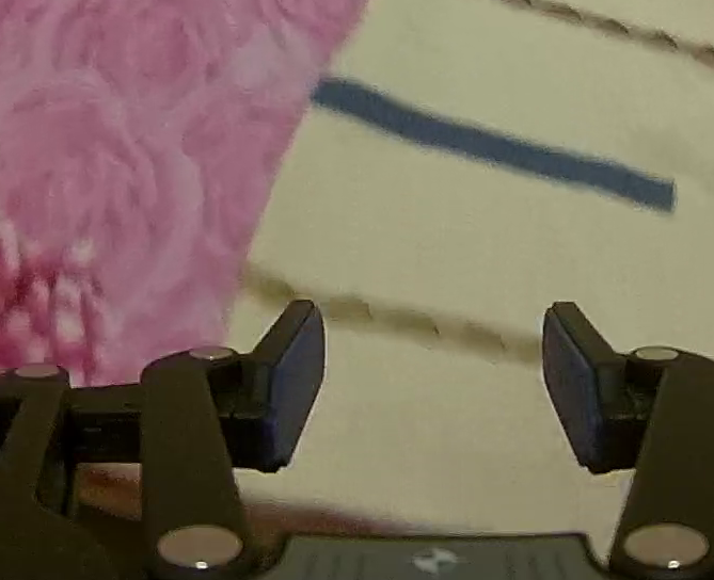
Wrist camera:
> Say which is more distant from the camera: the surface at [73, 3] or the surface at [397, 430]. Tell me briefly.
My answer is the surface at [73, 3].
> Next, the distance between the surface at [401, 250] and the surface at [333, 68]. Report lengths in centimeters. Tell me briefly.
Close to 11.6cm.
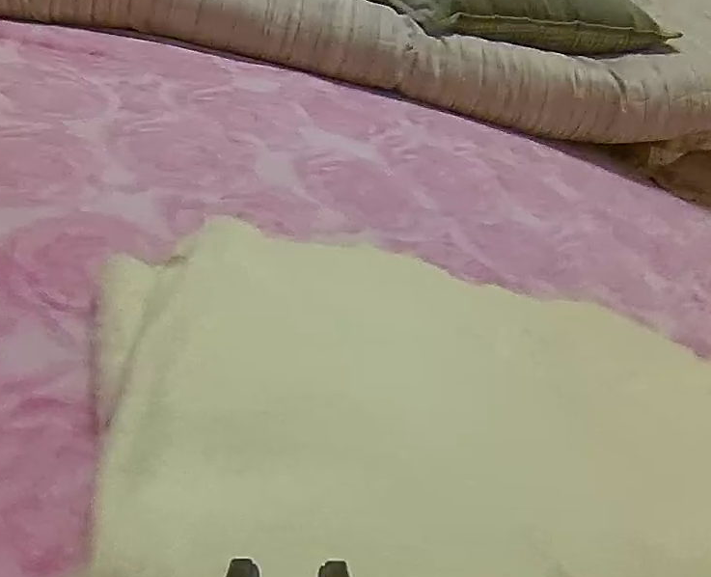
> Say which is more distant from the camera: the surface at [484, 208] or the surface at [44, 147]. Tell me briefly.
My answer is the surface at [484, 208].
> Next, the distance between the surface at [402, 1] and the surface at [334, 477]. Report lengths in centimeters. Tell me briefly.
Close to 83.1cm.
